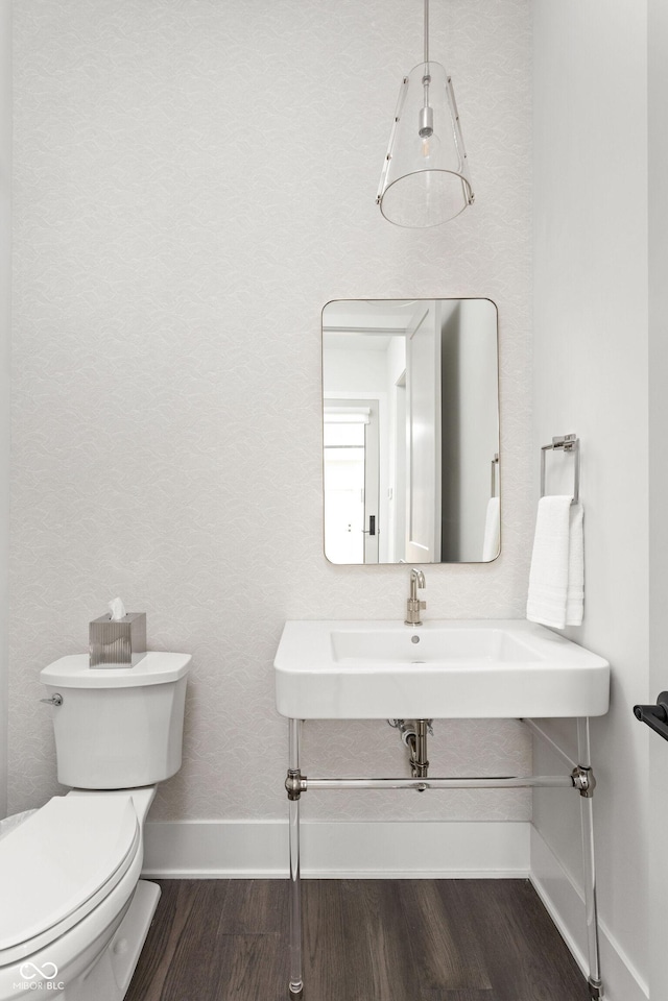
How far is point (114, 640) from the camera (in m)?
1.678
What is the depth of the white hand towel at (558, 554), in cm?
151.5
